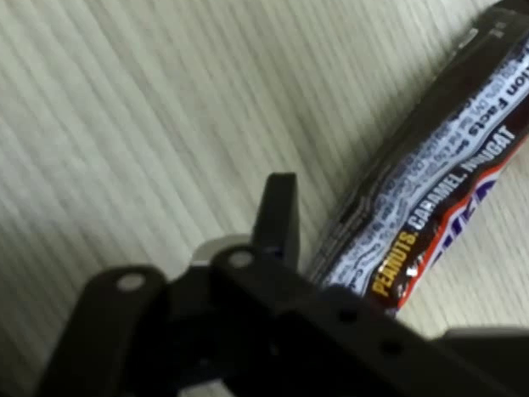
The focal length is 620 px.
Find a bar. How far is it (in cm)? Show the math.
Location: (448, 151)
Opposite edges: (411, 109), (499, 173)
Size in pixels = sqrt((499 - 411)**2 + (173 - 109)**2) = 109 px
True size ~ 3.0 cm
Depth = focal length * true size / size in pixels = 620 * 3.0 / 109 = 17.1 cm
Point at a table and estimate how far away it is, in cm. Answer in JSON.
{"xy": [80, 96], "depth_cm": 17.3}
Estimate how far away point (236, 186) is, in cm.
18.2
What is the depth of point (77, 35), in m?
0.170
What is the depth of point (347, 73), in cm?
18.0
